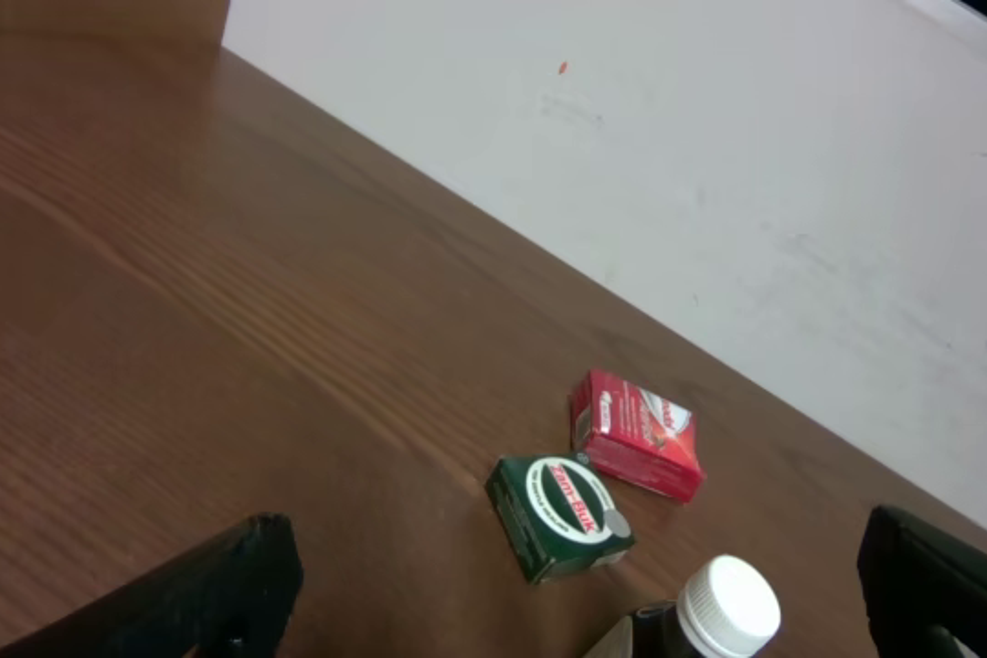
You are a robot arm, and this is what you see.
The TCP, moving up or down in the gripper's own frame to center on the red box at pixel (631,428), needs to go 15.4 cm down.
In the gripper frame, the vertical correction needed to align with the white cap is 9.4 cm down.
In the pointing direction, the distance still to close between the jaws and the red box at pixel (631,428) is 24.6 cm.
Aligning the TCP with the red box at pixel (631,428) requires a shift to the right.
